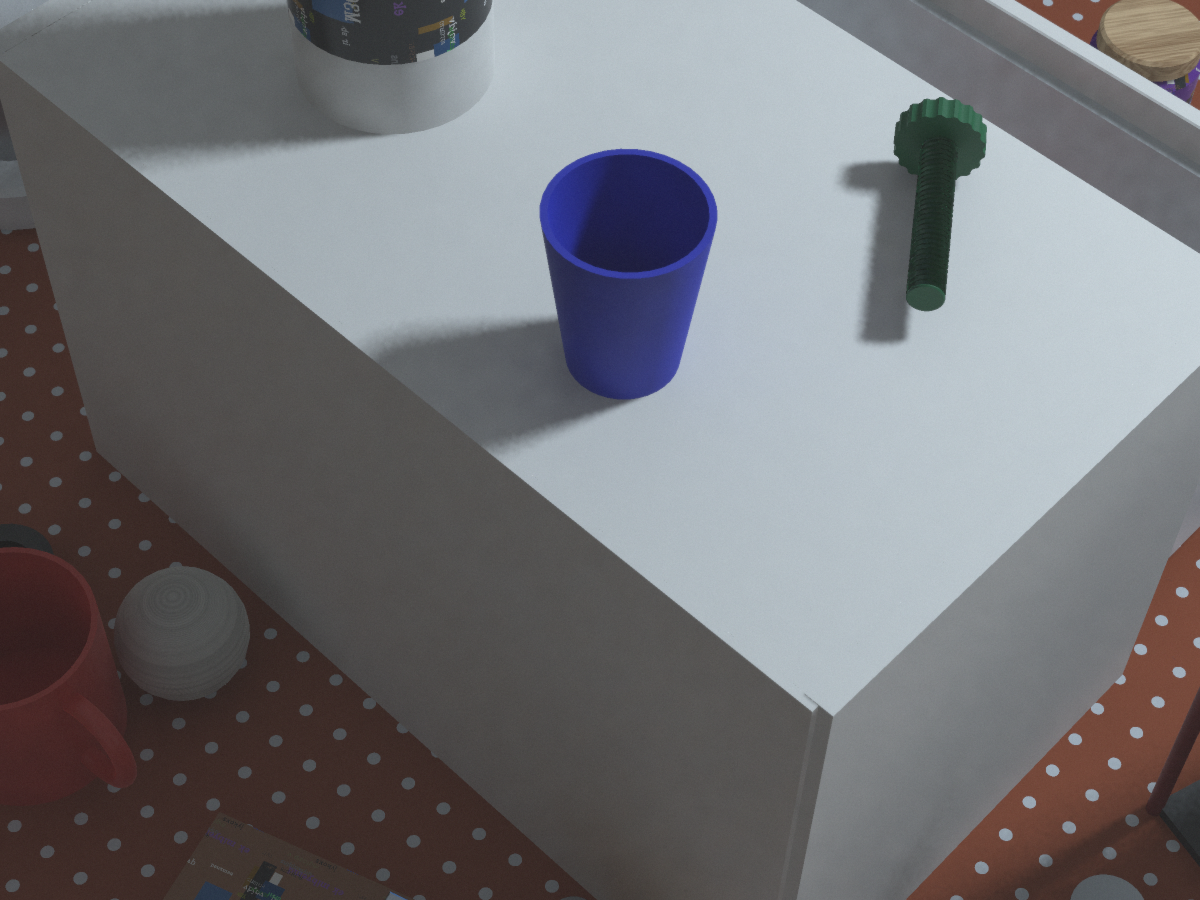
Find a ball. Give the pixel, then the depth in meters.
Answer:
(181,633), 1.058 meters

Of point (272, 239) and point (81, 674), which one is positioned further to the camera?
point (81, 674)

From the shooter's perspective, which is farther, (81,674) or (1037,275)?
(81,674)

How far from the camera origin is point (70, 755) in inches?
41.28

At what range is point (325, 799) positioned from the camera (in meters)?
1.073

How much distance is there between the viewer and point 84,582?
1040 millimetres

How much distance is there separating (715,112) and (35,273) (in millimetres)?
503

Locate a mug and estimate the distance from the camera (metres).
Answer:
(71, 708), 1.013 metres

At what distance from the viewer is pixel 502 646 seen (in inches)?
37.07

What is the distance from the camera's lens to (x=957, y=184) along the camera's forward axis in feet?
3.043

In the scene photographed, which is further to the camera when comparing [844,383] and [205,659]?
[205,659]

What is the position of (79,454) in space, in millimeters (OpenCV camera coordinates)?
(-285, 2, 1199)

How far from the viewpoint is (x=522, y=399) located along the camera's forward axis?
2.797 feet

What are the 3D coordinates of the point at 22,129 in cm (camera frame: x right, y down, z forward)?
(-26.2, -14.6, 99.3)

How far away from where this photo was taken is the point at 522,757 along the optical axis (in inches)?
39.49

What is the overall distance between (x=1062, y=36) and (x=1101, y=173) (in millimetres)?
81

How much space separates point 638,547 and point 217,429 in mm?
305

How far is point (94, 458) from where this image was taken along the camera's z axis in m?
1.197

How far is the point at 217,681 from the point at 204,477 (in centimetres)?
10.2
